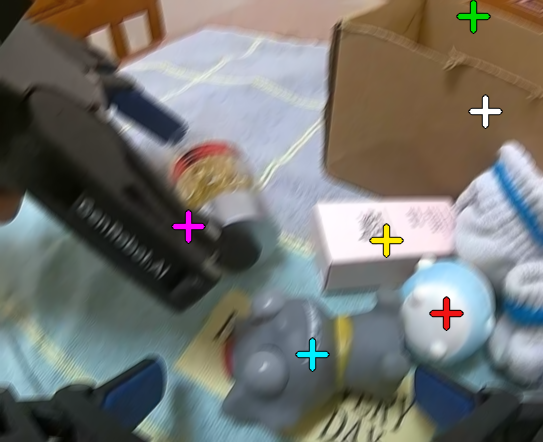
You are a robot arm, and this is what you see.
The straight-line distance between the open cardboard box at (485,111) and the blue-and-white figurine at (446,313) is 9.9 centimetres.
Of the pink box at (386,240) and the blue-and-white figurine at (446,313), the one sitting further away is the pink box.
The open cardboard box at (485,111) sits 16.1 centimetres from the camera.
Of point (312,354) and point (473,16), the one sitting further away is point (473,16).
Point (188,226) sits 13.4 centimetres from the camera.
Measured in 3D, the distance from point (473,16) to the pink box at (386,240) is 27.9 centimetres.
